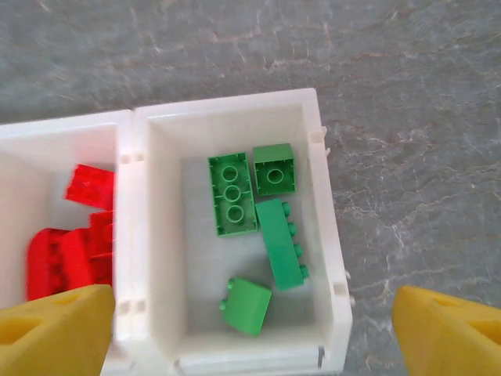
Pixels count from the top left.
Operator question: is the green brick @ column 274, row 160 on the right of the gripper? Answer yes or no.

yes

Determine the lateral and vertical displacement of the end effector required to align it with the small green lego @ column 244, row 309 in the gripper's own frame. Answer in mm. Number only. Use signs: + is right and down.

(-7, 96)

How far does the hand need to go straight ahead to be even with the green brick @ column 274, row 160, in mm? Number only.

150

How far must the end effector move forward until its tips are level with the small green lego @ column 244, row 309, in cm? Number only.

8.3

